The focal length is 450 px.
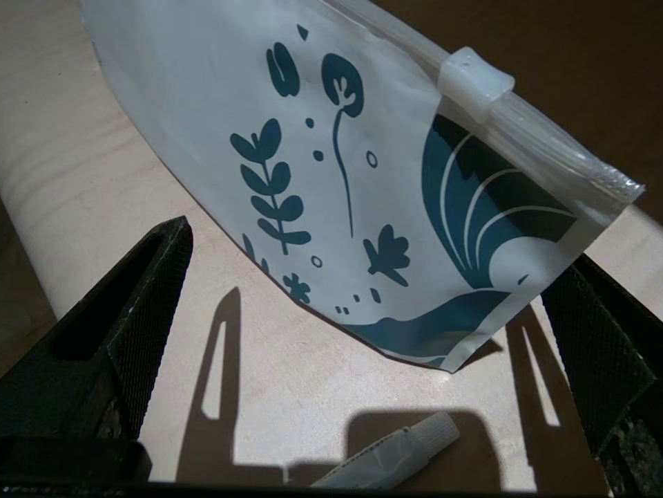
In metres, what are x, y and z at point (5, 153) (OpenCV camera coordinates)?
(-0.161, -0.047, 0.216)

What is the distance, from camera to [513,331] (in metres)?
0.155

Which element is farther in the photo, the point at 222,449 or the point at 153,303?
the point at 222,449

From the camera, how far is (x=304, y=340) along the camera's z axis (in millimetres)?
160

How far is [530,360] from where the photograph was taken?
0.150m

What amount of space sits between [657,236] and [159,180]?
20.0cm

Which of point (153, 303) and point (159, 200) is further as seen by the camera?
point (159, 200)

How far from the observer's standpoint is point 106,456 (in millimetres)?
56

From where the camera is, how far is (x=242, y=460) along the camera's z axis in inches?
5.72

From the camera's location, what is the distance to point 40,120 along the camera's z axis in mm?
219

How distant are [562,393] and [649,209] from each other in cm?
8.1

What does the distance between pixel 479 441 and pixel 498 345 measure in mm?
32

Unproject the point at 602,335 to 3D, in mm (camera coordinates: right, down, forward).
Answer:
(52, 17, 86)

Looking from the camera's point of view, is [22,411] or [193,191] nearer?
[22,411]

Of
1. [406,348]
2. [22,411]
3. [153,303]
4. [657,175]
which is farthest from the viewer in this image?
[657,175]

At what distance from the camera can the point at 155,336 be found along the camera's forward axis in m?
0.091

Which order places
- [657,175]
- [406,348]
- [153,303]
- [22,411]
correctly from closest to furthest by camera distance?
[22,411], [153,303], [406,348], [657,175]

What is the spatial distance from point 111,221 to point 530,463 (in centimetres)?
18.2

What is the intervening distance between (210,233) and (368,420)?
9.5 cm

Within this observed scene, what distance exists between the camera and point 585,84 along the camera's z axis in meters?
0.197

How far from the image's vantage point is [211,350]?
0.162 meters

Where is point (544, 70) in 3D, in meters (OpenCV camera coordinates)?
(0.097, -0.081, 0.203)
